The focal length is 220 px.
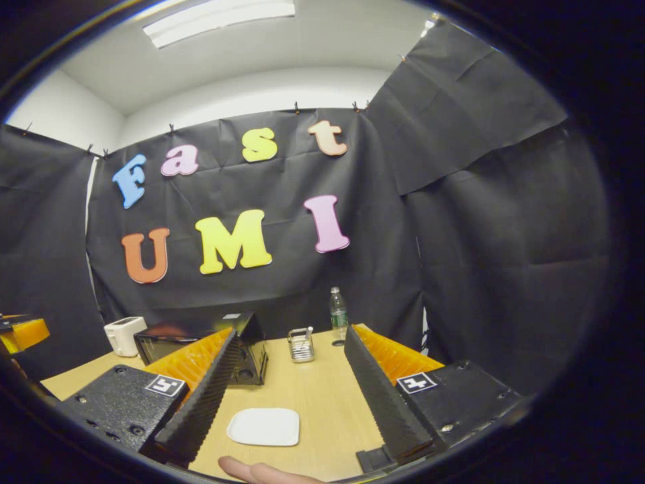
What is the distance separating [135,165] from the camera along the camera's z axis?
2.926 feet

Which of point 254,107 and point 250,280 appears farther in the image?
point 254,107

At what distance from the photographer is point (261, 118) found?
1154 millimetres

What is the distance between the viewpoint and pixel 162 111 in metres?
1.19

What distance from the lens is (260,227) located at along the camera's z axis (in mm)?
1022

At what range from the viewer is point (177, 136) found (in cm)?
99.8

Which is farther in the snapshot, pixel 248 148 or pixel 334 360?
pixel 248 148

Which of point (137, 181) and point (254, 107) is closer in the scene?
point (137, 181)

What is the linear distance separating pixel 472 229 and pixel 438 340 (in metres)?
0.64

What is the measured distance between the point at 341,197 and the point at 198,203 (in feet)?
2.40

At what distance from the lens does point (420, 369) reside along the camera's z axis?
0.282ft

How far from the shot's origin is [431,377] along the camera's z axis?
7.0 centimetres

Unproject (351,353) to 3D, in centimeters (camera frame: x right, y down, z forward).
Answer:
(2.3, 8.7, 13.1)

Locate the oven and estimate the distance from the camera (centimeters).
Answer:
[172, 344], 40.0 centimeters

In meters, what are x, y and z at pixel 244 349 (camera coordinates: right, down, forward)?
(-0.176, 0.292, 0.431)

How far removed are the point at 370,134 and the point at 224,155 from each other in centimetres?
87.9

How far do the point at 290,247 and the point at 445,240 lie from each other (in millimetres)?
710

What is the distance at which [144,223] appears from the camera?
863 millimetres
